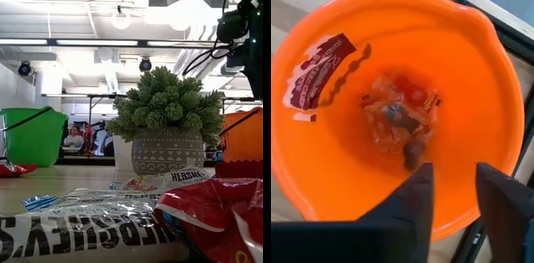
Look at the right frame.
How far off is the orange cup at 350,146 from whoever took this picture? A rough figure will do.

25 cm.

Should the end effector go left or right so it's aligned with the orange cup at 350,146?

Left.

